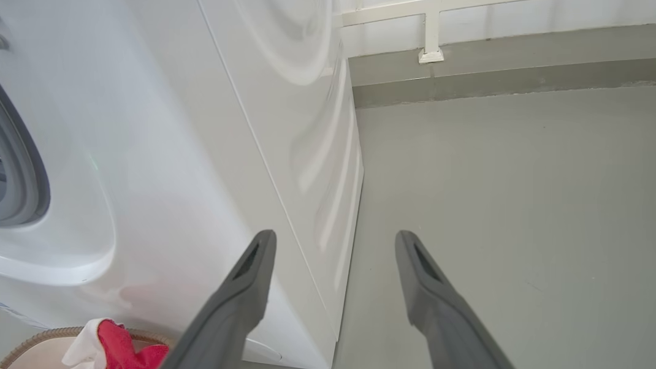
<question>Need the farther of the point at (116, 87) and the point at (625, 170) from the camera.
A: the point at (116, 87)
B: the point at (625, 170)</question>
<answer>B</answer>
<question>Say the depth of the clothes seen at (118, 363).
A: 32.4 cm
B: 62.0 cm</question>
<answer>A</answer>
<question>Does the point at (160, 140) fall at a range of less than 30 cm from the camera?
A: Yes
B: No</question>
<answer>A</answer>
